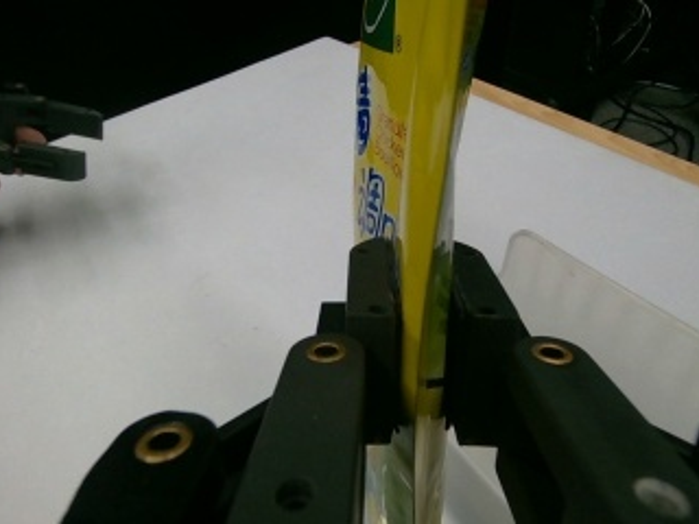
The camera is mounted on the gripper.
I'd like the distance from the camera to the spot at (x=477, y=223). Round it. approximately 35 centimeters
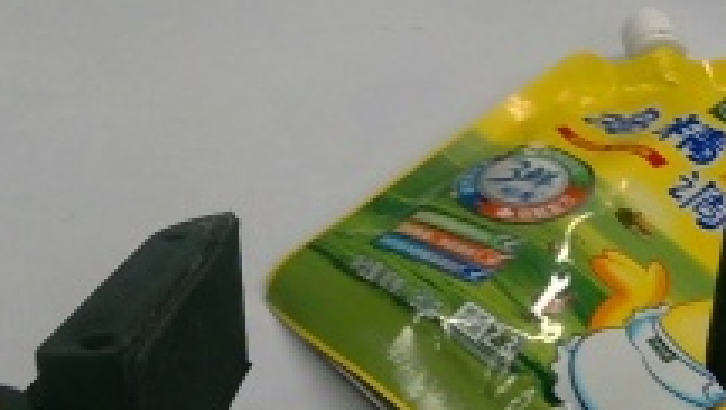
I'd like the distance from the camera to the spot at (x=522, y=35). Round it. approximately 32 centimeters
